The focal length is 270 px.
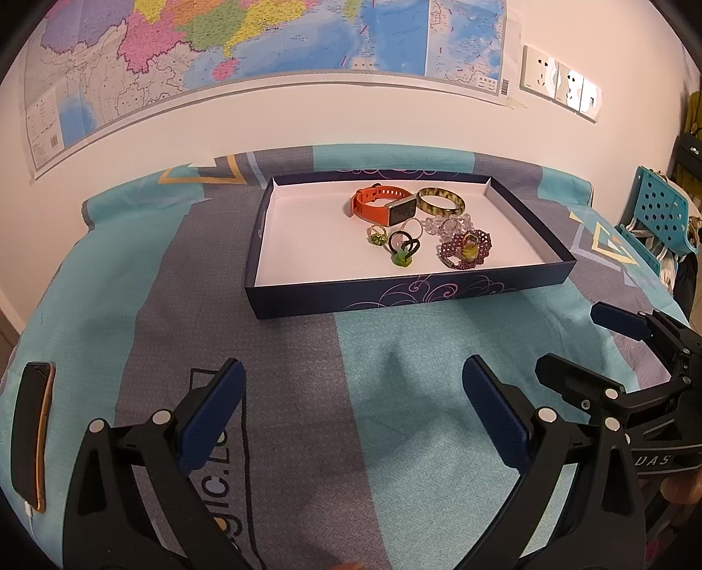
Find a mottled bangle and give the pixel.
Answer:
(440, 202)

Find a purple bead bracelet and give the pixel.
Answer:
(466,250)

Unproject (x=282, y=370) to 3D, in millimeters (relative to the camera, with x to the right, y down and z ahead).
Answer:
(-44, 55, 159)

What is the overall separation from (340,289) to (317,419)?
8.3cm

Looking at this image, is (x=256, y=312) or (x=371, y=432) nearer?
(x=371, y=432)

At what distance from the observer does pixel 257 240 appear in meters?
0.211

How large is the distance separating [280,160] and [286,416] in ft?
1.055

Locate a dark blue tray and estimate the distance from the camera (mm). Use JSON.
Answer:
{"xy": [395, 296], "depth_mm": 188}

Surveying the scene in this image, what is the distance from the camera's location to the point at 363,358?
0.167m

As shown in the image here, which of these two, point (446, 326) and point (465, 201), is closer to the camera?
point (446, 326)

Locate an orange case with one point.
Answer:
[31,433]

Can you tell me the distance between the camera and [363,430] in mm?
133

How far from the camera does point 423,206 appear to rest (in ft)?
0.957

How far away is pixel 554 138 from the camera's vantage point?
360 millimetres

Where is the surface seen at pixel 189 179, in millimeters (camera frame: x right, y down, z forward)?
(-239, -151, 323)

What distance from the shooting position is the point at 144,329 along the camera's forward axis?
16.8 cm

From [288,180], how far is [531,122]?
17.04 inches

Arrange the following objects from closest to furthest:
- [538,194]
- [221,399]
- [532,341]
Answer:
[221,399] → [532,341] → [538,194]

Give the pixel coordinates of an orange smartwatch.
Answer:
[381, 204]

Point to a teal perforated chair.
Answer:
[658, 215]

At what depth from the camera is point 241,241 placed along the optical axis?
251 millimetres

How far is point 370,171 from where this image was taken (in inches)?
12.06

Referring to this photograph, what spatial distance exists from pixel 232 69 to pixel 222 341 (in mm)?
341
